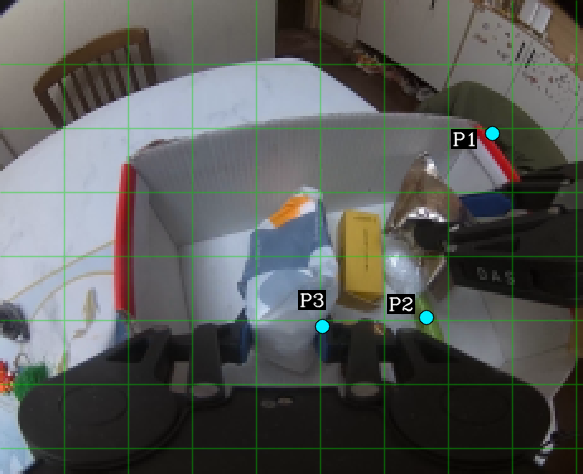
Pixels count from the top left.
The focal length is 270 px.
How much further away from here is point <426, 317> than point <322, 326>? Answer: 2.9 in
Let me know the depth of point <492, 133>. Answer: 17.4 in
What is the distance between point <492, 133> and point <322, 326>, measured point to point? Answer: 24.6 in
